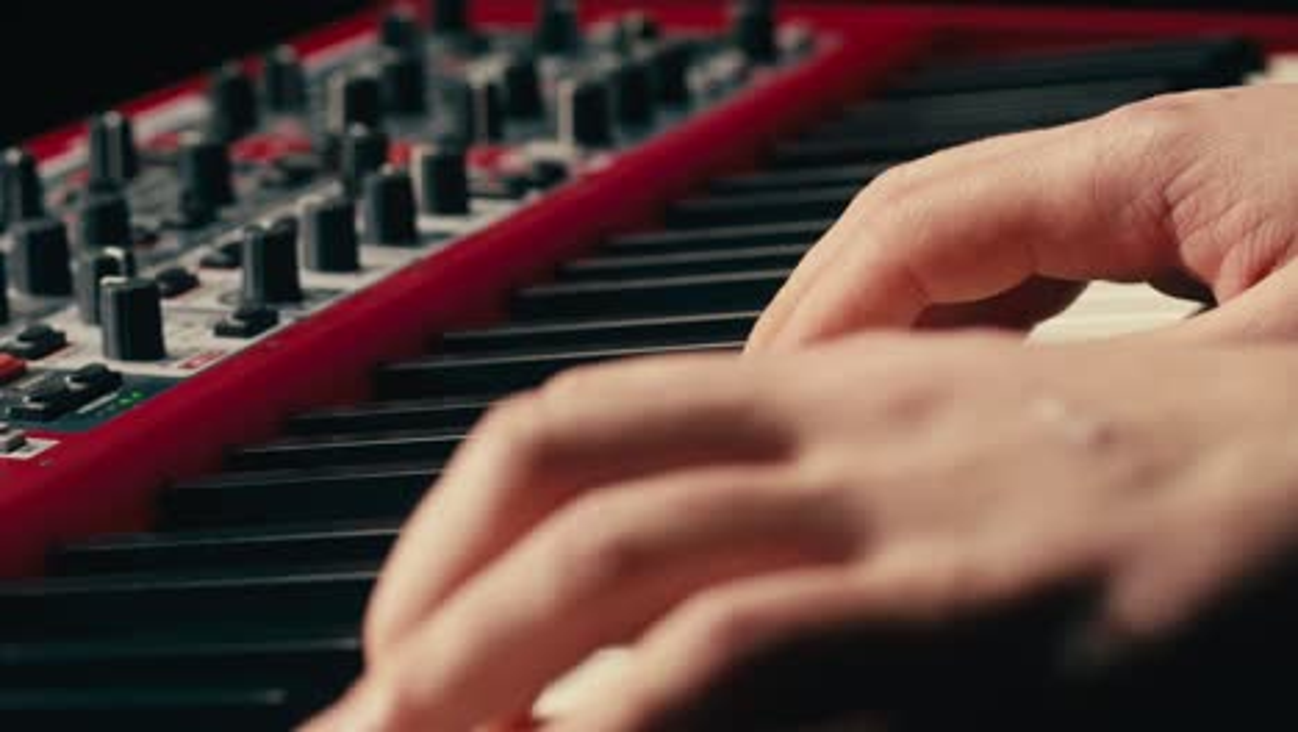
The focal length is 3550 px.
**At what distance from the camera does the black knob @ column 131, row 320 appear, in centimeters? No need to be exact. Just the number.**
64

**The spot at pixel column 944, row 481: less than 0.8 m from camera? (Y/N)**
Y

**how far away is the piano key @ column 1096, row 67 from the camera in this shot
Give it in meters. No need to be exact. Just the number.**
0.89

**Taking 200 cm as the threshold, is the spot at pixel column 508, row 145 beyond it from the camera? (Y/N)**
N

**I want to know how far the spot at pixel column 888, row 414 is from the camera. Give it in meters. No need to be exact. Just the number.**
0.44

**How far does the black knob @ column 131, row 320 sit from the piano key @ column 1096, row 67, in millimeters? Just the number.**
337

